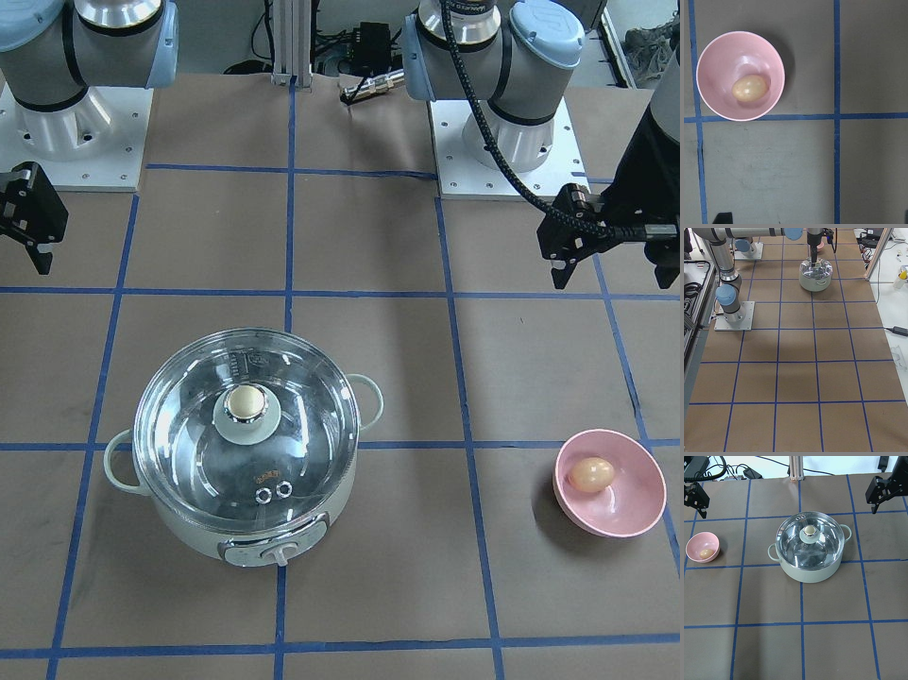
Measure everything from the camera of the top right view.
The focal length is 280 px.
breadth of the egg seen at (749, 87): 57mm
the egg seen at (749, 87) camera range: 450mm
